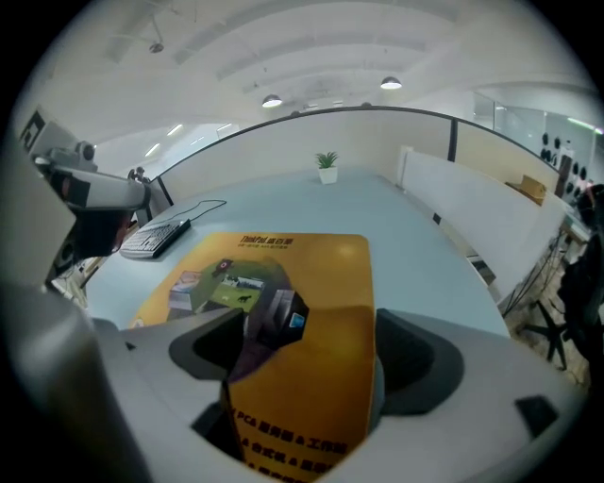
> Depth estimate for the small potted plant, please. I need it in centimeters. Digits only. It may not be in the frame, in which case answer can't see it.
36.1
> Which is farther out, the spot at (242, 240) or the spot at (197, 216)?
spot at (197, 216)
